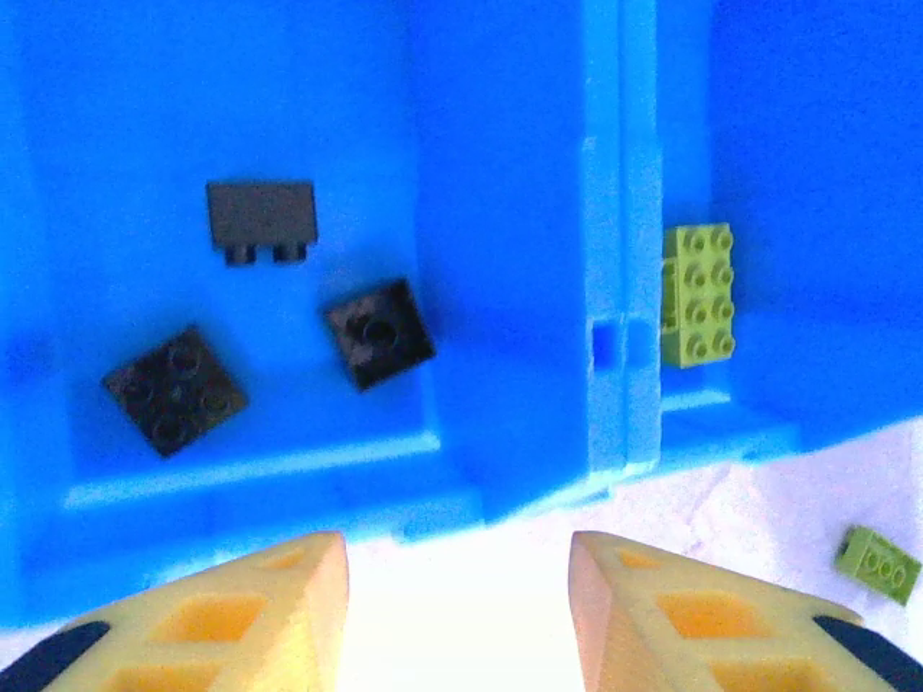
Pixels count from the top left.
Operator: Moving leftward in the image from the lime-green brick at <870, 558>, is the gripper heading toward or away from the small black lego cube at <382, 339>?
Robot: toward
Operator: If this photo were mirrored horizontally, would the lime-green brick at <870, 558> appear to the right or left of the small black lego cube at <382, 339>?
Robot: left
Operator: Which of the small black lego cube at <382, 339> or the lime-green brick at <870, 558> sits with a smaller gap to the image's lower border?
Robot: the lime-green brick
Operator: After a quarter turn clockwise of the image, which of the lime-green brick at <870, 558> or the small black lego cube at <382, 339> lies closer to the left edge?
Robot: the lime-green brick
Operator: With only the camera's flash as light, would the small black lego cube at <382, 339> receive more flash light than the lime-green brick at <870, 558>?
Robot: yes
